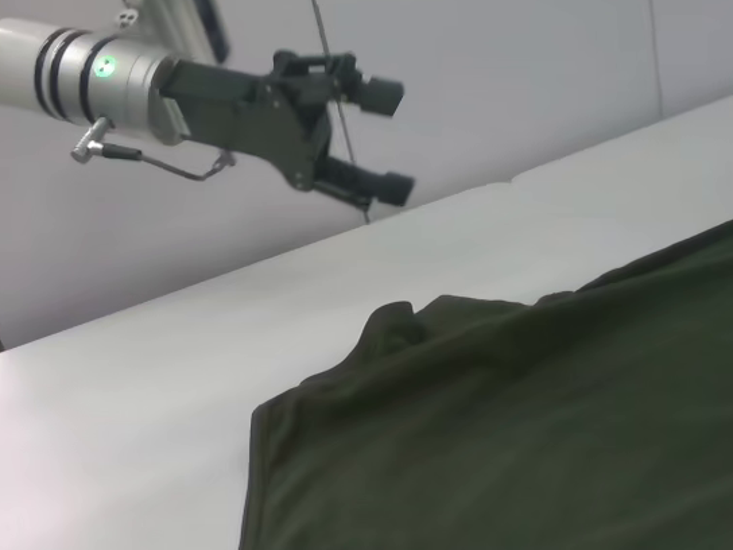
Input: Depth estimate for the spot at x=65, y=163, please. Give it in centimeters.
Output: 79.6cm, roughly.
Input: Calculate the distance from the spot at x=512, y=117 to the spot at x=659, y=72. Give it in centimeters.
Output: I get 19.8cm.
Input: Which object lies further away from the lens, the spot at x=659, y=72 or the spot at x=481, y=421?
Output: Farther: the spot at x=659, y=72
